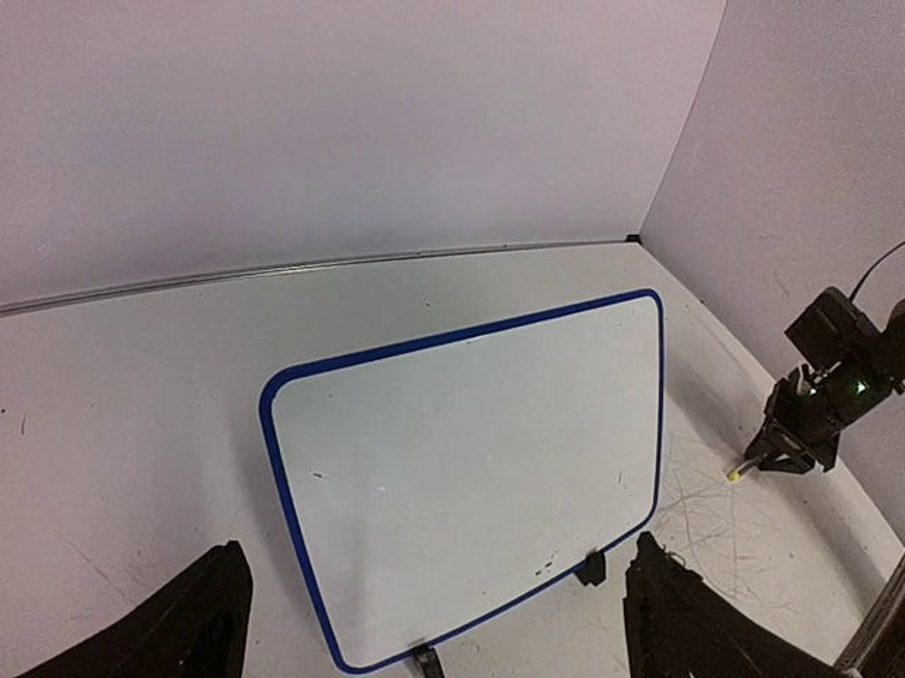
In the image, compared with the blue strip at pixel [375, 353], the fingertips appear lower.
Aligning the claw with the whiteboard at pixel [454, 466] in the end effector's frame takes 1 cm right and 10 cm down.
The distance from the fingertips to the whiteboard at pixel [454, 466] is 18 cm.
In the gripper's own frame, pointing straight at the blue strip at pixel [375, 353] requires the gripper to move down.
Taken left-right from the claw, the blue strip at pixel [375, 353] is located 3 cm left.
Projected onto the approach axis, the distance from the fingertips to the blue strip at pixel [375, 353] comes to 15 cm.
